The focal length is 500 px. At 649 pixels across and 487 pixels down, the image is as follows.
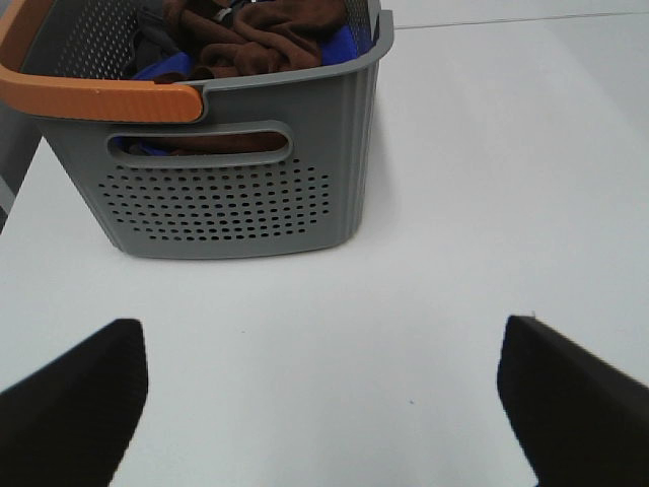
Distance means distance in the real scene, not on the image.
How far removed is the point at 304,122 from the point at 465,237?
0.211m

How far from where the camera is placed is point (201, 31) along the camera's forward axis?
1.475ft

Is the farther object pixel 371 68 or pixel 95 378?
pixel 371 68

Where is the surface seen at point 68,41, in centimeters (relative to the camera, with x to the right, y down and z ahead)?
(-21.2, -15.1, 42.2)

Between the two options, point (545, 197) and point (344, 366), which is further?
point (545, 197)

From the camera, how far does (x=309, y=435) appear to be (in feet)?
1.146

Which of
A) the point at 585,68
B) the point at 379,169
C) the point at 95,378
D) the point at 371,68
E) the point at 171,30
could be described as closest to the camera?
the point at 95,378

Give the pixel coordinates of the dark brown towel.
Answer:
[266,30]

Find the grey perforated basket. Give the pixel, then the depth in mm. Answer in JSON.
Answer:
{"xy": [234, 194], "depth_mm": 372}

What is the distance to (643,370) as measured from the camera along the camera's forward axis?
375 mm

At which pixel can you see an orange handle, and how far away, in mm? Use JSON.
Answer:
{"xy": [96, 96], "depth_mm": 297}

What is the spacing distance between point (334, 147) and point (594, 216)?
0.280 m

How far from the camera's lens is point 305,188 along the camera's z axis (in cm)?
37.9

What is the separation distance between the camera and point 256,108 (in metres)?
0.310

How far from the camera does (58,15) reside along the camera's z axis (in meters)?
0.408

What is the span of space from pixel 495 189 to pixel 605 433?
441mm

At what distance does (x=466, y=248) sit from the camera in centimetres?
45.2

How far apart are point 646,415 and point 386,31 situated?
0.296m

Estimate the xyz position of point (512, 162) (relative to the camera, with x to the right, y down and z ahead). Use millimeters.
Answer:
(198, -61, 524)

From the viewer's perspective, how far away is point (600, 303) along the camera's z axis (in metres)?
0.413
